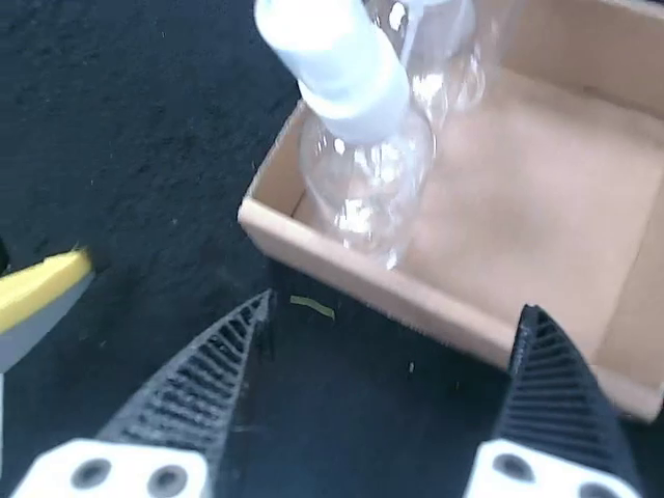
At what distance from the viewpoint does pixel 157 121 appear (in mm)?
252

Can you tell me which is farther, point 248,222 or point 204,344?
point 248,222

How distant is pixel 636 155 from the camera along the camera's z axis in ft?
0.709

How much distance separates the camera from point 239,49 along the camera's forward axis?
10.21 inches

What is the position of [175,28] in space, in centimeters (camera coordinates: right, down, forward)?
(-8.6, -12.2, 26.8)

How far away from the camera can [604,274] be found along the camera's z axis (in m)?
0.203

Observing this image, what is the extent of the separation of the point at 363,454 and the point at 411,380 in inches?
1.43

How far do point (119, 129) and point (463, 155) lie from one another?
0.590 ft

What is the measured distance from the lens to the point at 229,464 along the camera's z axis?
0.083 meters

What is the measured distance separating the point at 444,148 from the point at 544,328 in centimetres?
13.4

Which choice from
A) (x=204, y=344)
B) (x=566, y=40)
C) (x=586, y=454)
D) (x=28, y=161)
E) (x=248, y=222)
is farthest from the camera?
(x=28, y=161)

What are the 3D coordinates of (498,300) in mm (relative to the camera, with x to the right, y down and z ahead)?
(75, 24, 205)

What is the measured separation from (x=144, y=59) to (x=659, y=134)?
0.265 m

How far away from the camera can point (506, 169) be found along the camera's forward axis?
22.3 cm

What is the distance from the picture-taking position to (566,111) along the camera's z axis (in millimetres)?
228

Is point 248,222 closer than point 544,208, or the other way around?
point 248,222

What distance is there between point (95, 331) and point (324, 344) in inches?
4.28

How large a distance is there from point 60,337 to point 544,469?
219 mm

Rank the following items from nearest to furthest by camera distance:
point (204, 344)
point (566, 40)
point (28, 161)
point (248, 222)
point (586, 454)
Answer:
point (586, 454) < point (204, 344) < point (248, 222) < point (566, 40) < point (28, 161)

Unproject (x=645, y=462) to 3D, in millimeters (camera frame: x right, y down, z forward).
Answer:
(125, 86, 184)

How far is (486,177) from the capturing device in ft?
0.731

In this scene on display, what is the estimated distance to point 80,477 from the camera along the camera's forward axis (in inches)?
2.78

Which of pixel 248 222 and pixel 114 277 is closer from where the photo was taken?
pixel 248 222
